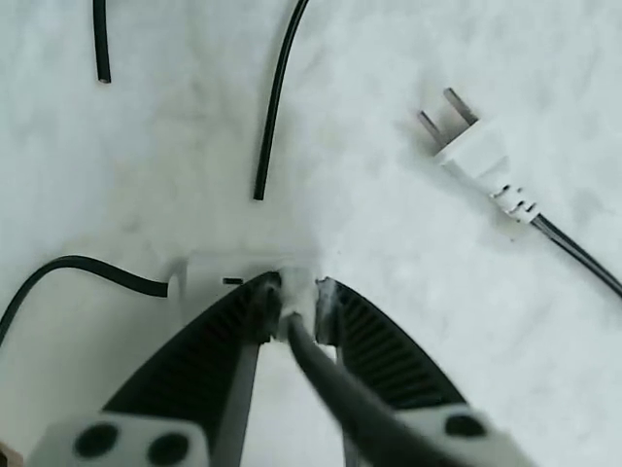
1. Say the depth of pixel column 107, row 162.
That's 170 millimeters.
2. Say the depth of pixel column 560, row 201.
That's 156 millimeters.
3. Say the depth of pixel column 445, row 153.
That's 154 millimeters.
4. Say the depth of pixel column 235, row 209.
That's 166 millimeters.
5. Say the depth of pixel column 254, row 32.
That's 165 millimeters.
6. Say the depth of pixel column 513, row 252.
That's 158 millimeters.
